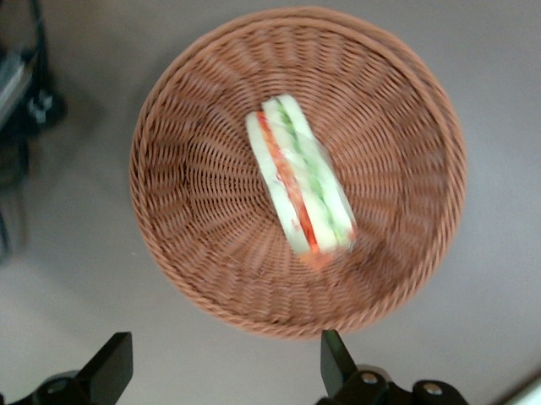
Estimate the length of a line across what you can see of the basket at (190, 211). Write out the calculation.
True span ≈ 28.9 cm
Edge pixels: (133, 200), (464, 145)
Span in pixels = √((464 − 133)² + (200 − 145)²) = 336 px
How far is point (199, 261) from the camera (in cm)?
33.8
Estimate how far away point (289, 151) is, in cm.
25.1
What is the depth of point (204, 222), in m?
0.35
